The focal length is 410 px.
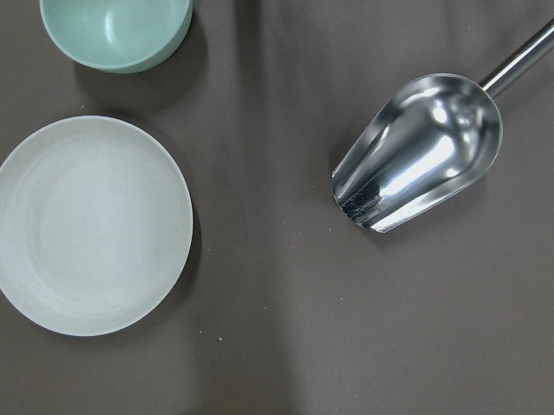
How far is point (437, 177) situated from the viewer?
354 mm

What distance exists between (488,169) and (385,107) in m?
0.112

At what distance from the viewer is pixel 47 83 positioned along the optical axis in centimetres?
41.6

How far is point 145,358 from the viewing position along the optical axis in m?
0.393

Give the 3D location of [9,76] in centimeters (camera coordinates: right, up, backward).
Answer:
(-27.1, 13.3, -42.0)

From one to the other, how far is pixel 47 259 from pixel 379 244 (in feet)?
1.044

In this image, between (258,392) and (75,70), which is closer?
(258,392)

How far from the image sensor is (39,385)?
401 millimetres

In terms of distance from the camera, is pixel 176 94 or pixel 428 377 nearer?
pixel 428 377

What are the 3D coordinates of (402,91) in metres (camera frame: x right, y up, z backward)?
(0.107, 0.099, -0.355)

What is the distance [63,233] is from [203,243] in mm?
140

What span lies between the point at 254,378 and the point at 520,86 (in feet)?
1.184

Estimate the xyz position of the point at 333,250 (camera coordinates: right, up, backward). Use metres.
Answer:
(0.052, -0.040, -0.382)

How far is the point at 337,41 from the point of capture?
15.38 inches

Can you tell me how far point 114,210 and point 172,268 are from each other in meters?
0.082

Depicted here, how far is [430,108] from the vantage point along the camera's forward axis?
1.151 ft

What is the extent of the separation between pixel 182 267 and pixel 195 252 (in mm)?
21

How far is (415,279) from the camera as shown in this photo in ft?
1.226

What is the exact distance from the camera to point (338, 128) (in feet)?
1.270

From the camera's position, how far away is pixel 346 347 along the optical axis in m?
0.376
